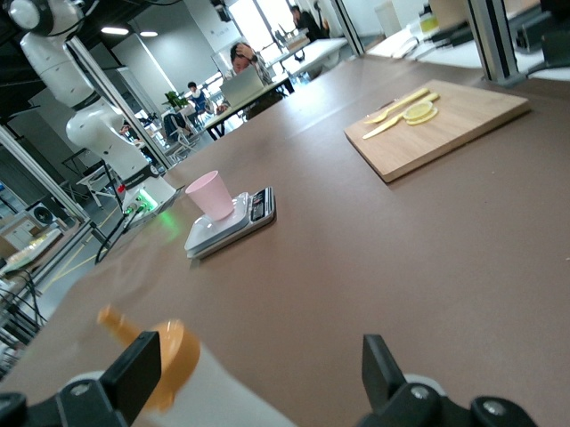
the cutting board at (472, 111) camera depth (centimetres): 57.2
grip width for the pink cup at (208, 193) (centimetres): 6.5
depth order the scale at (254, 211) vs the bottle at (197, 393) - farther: scale
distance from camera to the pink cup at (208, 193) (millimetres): 669
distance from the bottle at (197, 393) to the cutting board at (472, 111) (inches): 23.1
